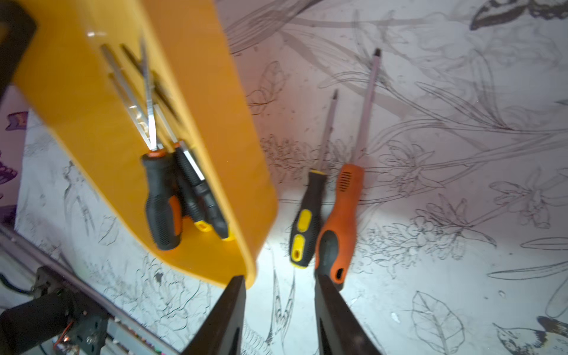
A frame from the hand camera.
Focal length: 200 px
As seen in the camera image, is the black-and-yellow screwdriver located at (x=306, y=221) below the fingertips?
no

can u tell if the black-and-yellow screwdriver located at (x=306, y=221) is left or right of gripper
right

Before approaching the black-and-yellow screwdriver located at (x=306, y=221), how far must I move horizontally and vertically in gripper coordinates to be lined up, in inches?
right by 0.9, down by 1.0

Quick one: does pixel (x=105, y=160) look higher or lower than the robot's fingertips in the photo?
higher

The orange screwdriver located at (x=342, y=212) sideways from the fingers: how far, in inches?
right by 2.0

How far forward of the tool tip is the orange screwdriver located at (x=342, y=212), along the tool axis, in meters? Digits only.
0.073

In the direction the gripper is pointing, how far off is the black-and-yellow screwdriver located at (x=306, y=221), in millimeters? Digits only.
79

